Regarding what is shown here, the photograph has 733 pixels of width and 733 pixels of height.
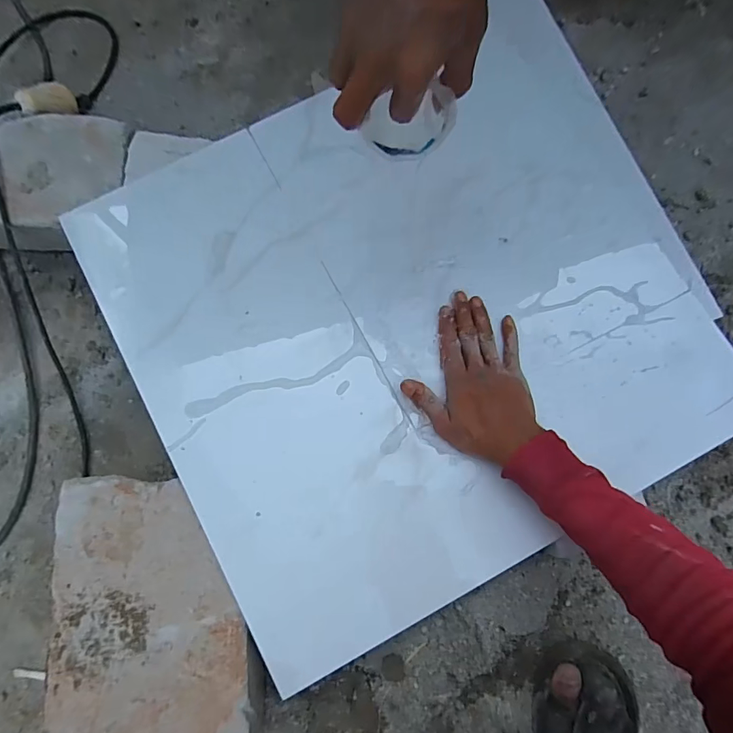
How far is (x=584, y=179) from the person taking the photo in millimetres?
550

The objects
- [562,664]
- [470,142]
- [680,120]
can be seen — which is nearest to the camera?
[562,664]

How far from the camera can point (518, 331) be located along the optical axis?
0.49 m

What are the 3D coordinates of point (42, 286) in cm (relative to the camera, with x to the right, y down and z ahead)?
(-42.9, -9.8, 62.7)

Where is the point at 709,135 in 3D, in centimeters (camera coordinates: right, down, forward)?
(49.6, -32.3, 66.6)

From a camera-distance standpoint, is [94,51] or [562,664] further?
[94,51]

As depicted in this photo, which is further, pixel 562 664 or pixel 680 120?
pixel 680 120

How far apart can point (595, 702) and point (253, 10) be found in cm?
101.7

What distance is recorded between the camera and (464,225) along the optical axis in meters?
0.55

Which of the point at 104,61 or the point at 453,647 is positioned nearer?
the point at 453,647

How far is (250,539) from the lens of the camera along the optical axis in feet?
1.47

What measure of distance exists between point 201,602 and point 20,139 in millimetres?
590

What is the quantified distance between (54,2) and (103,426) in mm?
644

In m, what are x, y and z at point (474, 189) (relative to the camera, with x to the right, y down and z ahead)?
(0.132, -0.204, 0.557)

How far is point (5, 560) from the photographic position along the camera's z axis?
53.5 centimetres

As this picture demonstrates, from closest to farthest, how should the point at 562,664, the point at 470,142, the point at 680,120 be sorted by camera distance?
the point at 562,664 → the point at 470,142 → the point at 680,120

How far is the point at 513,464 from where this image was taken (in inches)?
15.82

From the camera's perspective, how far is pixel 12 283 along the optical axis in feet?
2.04

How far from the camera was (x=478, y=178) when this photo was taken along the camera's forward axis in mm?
561

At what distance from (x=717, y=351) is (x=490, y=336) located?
0.811 ft

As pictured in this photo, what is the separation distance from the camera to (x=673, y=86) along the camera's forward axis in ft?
2.29

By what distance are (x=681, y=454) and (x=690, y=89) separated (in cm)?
57.6

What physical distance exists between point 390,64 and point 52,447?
1.888ft
